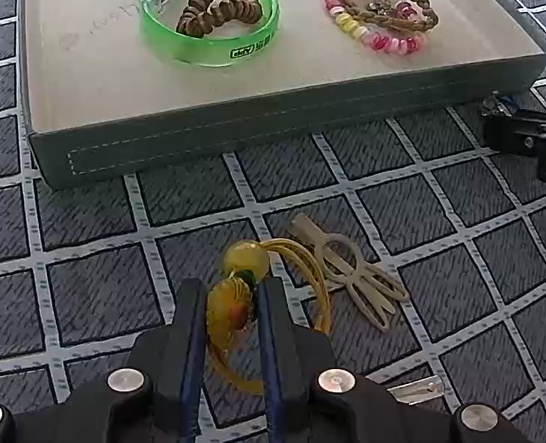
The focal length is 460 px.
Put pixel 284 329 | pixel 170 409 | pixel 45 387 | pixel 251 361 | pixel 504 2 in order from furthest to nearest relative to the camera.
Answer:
pixel 504 2 > pixel 251 361 > pixel 45 387 > pixel 284 329 > pixel 170 409

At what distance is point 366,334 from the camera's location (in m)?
0.165

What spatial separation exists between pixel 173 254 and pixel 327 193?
6.9 cm

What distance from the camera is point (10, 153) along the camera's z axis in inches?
6.86

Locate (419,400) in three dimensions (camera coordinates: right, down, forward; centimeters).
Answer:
(5.3, 6.5, 15.2)

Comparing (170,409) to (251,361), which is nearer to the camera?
(170,409)

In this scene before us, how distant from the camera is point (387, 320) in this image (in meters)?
0.169

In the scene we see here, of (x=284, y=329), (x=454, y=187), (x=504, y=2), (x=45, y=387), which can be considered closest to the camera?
(x=284, y=329)

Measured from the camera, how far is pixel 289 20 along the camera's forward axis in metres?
0.244

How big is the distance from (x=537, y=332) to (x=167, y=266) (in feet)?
0.523

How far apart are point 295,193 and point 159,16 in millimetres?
121

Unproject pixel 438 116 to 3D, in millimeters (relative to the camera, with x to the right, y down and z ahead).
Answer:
(89, -54, 231)

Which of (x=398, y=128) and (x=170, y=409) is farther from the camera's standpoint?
(x=398, y=128)

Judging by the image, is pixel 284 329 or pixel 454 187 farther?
pixel 454 187

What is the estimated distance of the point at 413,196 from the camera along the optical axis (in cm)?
20.0

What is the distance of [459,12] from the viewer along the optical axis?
0.293m

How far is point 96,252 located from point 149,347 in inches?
3.34

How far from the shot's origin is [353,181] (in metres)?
0.199

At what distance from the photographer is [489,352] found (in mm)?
169

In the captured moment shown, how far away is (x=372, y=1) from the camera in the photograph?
0.861ft

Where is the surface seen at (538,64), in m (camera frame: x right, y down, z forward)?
(0.163, -0.089, 0.234)

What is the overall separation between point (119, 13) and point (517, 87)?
0.792ft

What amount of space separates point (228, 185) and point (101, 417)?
129mm
